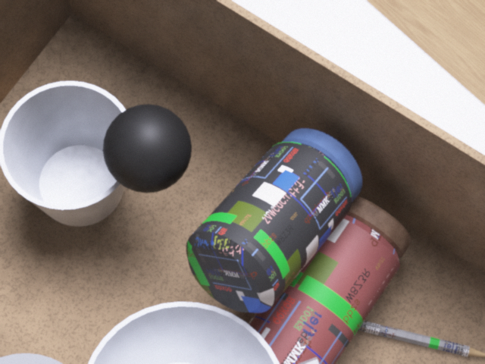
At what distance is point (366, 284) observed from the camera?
843 millimetres

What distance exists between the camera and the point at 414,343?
2.937 feet

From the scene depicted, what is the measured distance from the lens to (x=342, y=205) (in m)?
0.82

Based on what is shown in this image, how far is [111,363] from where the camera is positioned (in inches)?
31.82

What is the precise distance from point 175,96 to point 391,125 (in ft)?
0.70

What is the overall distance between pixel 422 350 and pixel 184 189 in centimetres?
20.4

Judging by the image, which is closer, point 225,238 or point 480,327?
point 225,238

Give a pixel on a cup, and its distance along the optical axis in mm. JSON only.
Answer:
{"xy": [62, 152], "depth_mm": 933}

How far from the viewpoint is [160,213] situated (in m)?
0.92

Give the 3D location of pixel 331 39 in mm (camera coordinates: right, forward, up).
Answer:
(67, 973, 107)

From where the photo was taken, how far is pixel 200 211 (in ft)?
3.03

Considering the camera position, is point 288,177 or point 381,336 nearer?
point 288,177

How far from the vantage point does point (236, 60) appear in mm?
856

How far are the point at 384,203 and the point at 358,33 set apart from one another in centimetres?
14.1

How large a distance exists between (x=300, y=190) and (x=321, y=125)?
80 mm

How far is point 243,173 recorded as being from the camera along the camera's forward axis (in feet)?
3.06

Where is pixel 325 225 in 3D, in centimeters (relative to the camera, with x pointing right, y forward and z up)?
(5.2, 80.9, -2.7)

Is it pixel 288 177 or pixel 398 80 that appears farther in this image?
pixel 398 80
